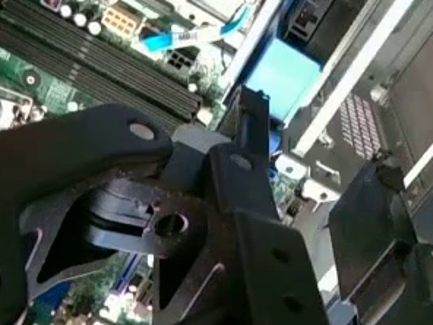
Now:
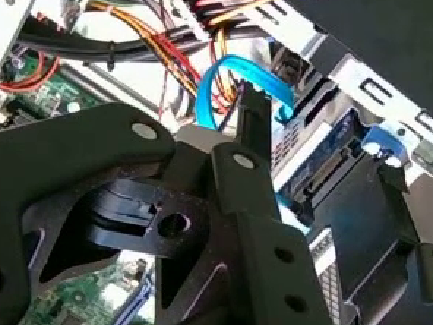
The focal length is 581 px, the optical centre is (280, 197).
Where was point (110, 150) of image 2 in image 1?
on the gripper
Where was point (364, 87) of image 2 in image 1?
out of view
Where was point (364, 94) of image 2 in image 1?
out of view
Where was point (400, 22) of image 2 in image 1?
out of view
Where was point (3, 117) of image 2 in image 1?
out of view
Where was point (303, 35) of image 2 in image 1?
out of view
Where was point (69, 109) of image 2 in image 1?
out of view
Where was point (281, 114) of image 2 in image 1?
out of view
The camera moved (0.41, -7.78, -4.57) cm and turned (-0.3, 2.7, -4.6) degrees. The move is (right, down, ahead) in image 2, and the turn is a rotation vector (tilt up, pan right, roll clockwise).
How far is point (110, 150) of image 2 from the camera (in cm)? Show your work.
In image 1: it moves with the camera, so can't triangulate
Depth by eye ≈ 9.7 cm
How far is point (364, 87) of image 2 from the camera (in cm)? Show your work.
In image 1: out of view, so can't triangulate
Depth by eye ≈ 20.3 cm
